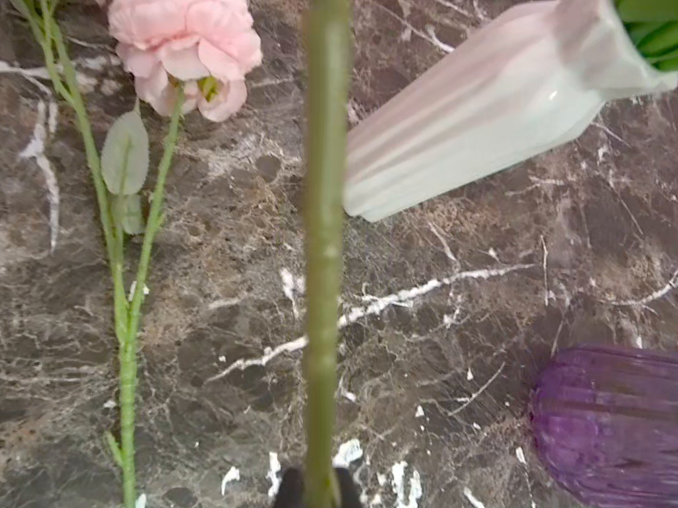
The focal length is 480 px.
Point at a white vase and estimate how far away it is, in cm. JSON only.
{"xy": [485, 111], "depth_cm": 20.4}
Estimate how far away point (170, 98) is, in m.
0.260
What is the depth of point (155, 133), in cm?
26.8
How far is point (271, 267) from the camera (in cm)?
28.4
